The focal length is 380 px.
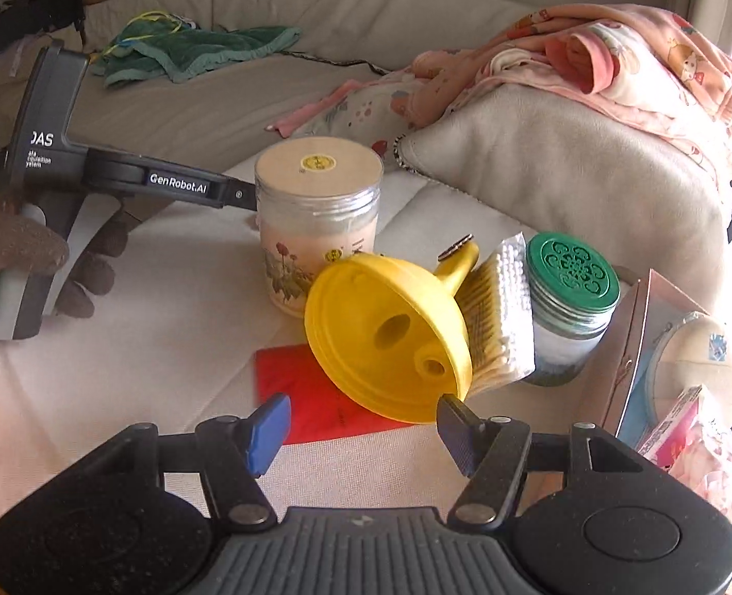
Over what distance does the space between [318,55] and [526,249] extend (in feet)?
3.223

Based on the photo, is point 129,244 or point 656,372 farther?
point 129,244

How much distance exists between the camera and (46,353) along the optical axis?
21.4cm

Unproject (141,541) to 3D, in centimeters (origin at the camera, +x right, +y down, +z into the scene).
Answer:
(-3.3, 3.6, 4.1)

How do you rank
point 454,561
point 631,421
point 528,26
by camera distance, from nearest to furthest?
1. point 454,561
2. point 631,421
3. point 528,26

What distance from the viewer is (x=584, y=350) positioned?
0.202 meters

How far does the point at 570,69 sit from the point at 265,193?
29.1 cm

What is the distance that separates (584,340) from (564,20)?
14.03 inches

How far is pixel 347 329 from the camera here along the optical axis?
21.9 cm

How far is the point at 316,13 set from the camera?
0.844 metres

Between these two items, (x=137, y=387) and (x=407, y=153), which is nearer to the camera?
(x=137, y=387)

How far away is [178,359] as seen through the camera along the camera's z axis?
22.8cm

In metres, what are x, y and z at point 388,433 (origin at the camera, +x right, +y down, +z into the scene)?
(0.013, 0.078, 0.212)

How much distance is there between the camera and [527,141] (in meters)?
0.302

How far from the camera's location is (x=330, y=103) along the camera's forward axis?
0.634 m

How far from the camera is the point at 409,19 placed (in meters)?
0.762

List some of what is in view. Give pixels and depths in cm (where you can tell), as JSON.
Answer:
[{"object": "cardboard box", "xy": [636, 344], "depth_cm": 19.0}, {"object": "round puff", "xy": [703, 355]}, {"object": "red card", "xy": [316, 396], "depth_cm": 22.1}]

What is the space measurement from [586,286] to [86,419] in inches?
12.42
